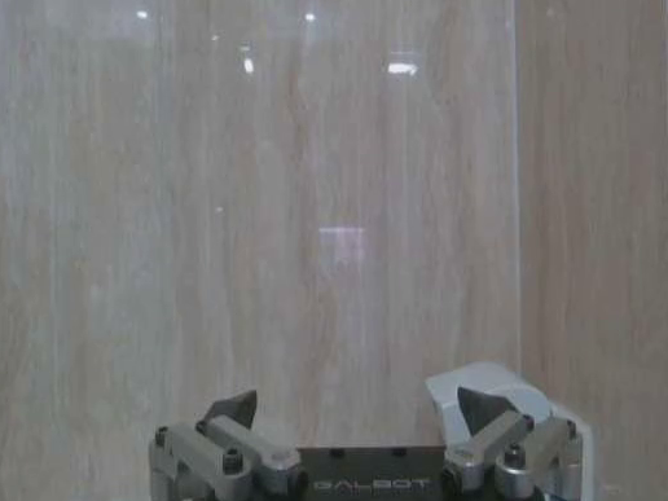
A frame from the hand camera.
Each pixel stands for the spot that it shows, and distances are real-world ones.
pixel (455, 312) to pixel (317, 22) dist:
329 millimeters
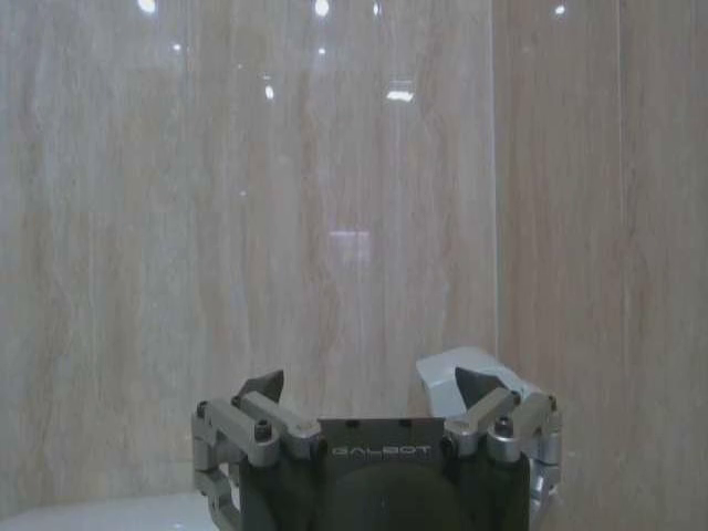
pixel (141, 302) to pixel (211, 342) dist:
110 millimeters
